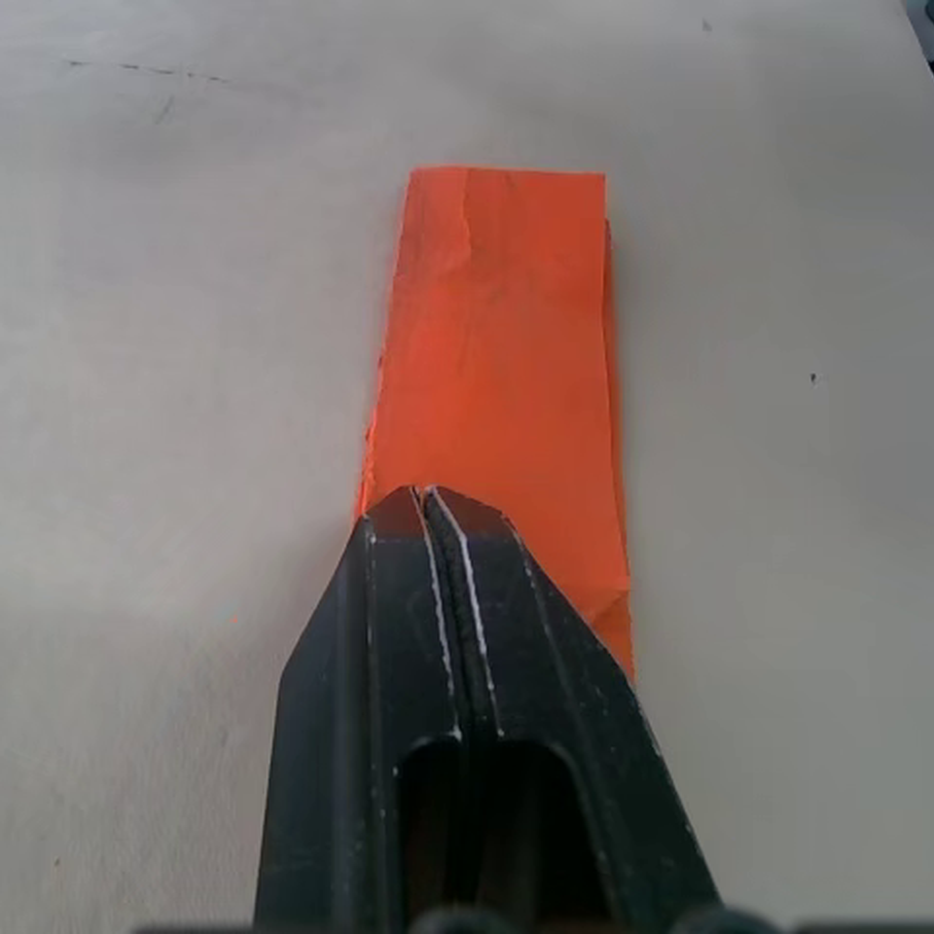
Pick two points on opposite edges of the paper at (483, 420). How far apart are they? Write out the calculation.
True size ≈ 3.7 cm
Edge pixels: (370, 424), (617, 417)
Apparent size = √((617 - 370)² + (424 - 417)²) = 247 px
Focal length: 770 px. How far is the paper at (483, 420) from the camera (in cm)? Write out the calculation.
Depth = focal length · true size / apparent size = 770 · 3.7 / 247 = 11.5 cm
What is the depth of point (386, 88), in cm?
17.1
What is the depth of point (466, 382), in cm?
11.5
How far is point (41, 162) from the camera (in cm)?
15.0
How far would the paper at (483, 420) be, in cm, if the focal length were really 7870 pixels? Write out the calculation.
Depth = focal length · true size / apparent size = 7870 · 3.7 / 247 = 117.9 cm
